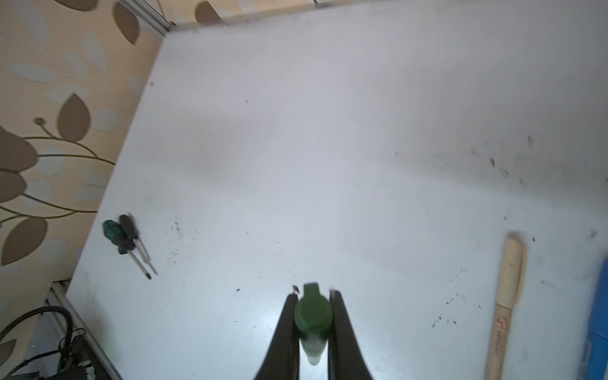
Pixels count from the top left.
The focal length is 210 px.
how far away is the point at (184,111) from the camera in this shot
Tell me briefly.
Looks like 49 centimeters.
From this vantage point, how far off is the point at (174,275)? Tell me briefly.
Roughly 39 centimeters from the viewpoint.
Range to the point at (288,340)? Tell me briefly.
7 centimeters.
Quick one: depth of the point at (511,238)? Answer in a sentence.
It's about 21 centimeters away.
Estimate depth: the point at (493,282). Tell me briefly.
About 21 centimeters.
